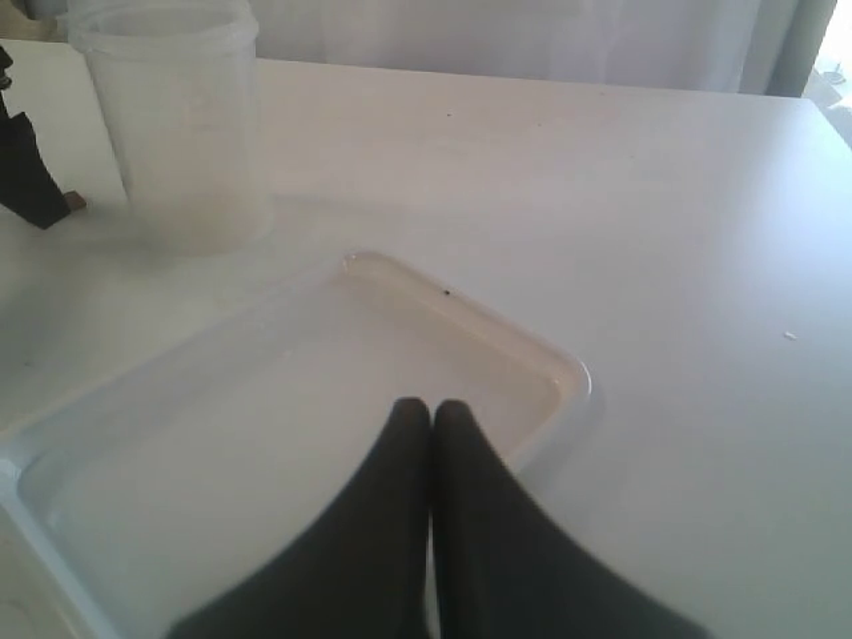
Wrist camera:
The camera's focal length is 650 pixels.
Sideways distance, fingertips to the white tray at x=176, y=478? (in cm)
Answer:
left by 10
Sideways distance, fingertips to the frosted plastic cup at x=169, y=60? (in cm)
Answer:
left by 12
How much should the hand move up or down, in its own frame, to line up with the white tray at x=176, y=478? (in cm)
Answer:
down by 9
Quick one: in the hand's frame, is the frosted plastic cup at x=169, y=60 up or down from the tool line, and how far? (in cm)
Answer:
up by 7
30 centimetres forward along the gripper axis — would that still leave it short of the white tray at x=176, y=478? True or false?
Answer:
false
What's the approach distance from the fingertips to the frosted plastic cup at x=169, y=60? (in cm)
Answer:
22
